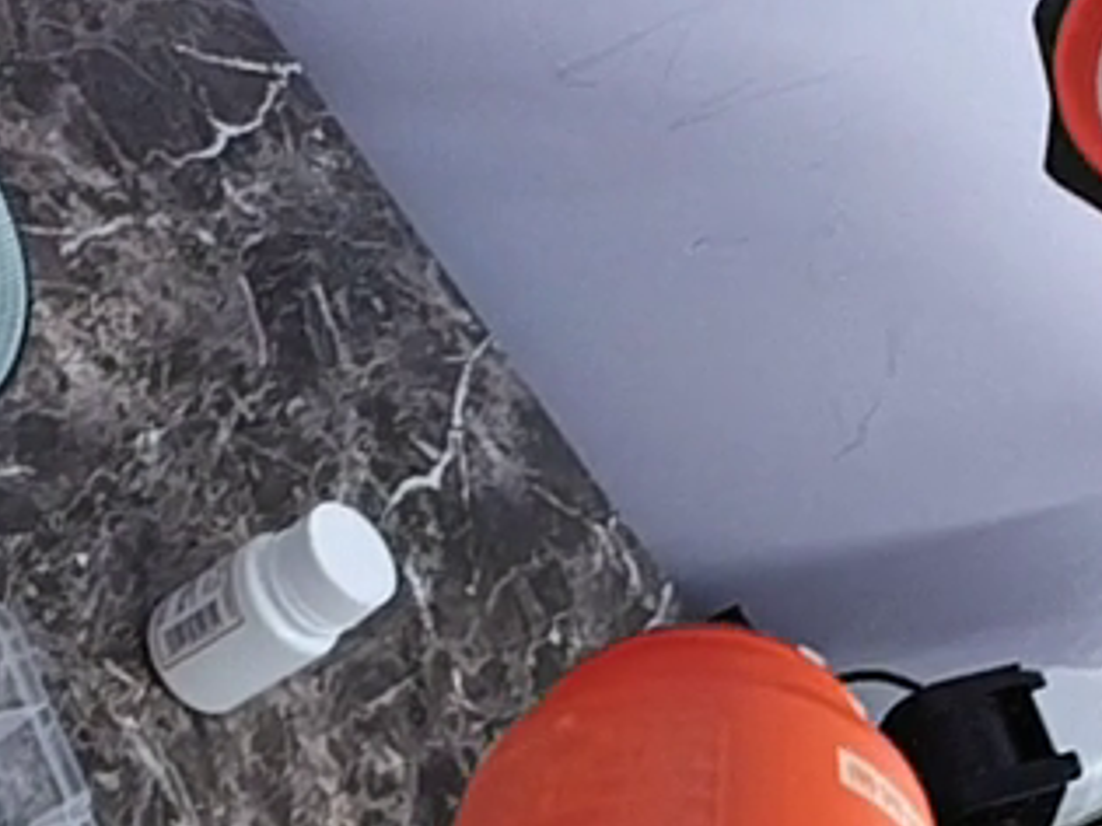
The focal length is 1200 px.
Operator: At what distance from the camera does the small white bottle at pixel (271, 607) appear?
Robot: Depth: 273 millimeters.
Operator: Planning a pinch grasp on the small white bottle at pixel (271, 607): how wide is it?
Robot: Around 31 millimeters, I'd say.
